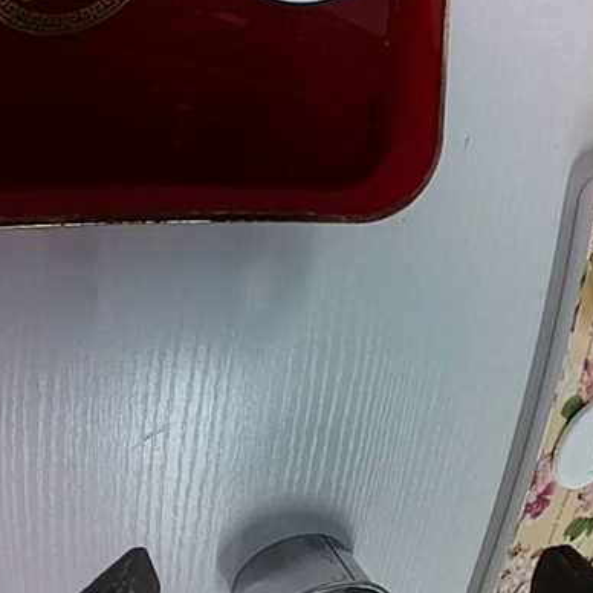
### Does this frame include the tray?
yes

